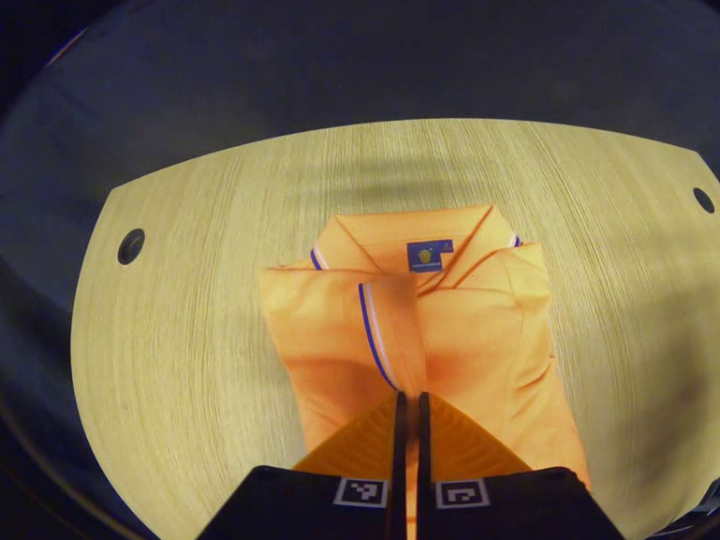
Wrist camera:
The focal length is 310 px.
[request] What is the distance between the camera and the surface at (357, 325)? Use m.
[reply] Approximately 0.224 m.
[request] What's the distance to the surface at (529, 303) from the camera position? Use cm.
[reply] Approximately 20.9 cm.
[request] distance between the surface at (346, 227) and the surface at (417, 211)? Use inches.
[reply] Approximately 2.8 in.
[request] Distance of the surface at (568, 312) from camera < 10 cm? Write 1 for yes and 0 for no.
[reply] 0
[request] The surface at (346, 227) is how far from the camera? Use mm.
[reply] Approximately 277 mm.
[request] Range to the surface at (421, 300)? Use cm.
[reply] Approximately 22.4 cm.
